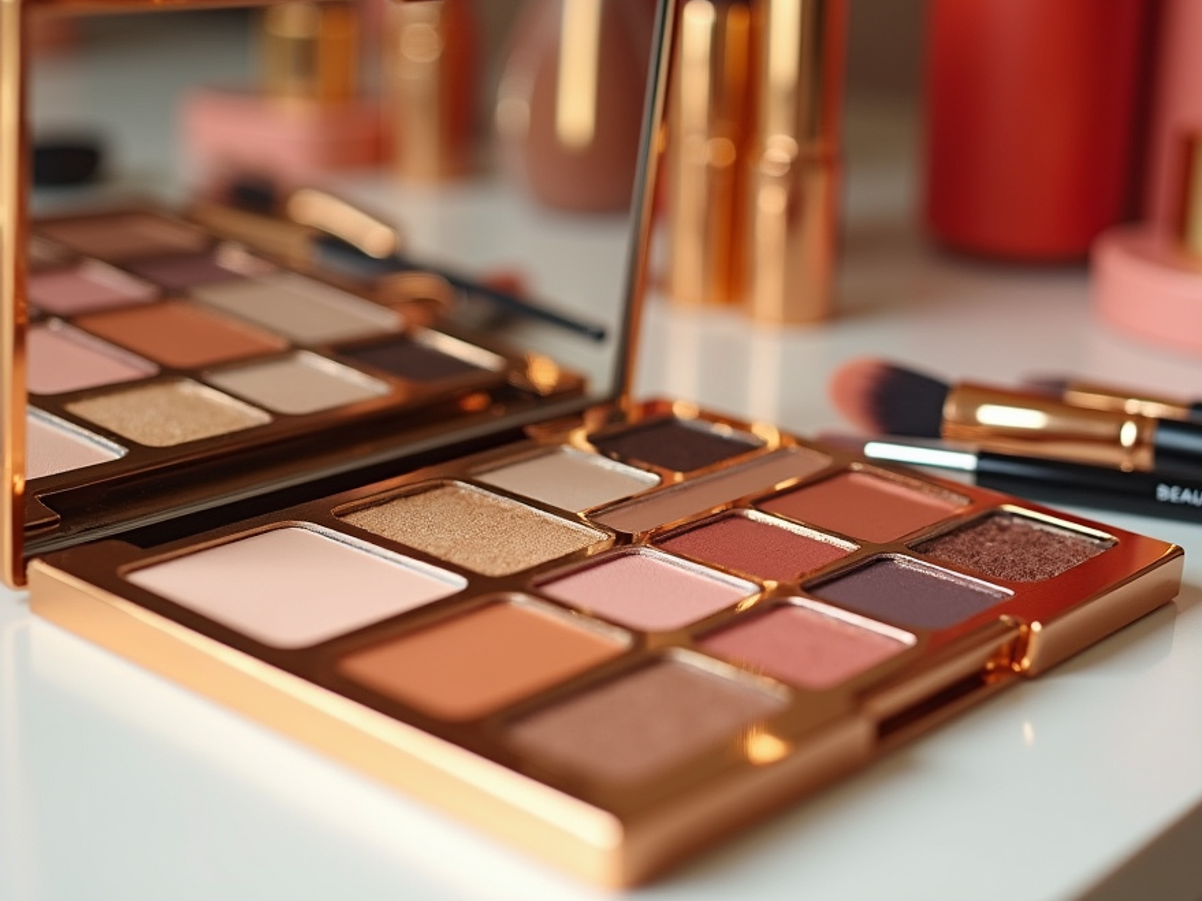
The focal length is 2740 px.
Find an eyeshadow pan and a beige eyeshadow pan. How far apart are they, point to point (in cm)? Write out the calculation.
Eyeshadow pan: at (294, 585), depth ≈ 32.7 cm
Beige eyeshadow pan: at (472, 528), depth ≈ 34.8 cm
Difference across the image ≈ 2.0 cm
Depth difference = 34.8 − 32.7 = 2.1 cm
Distance = √(difference across the image² + depth difference²) = √(2.0² + 2.1²) = 2.9 cm
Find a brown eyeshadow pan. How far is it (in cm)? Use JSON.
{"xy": [642, 723], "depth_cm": 29.8}
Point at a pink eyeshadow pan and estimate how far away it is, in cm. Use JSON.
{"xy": [647, 591], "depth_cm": 33.2}
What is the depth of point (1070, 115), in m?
0.511
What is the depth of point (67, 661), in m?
0.324
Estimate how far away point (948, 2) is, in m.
0.523
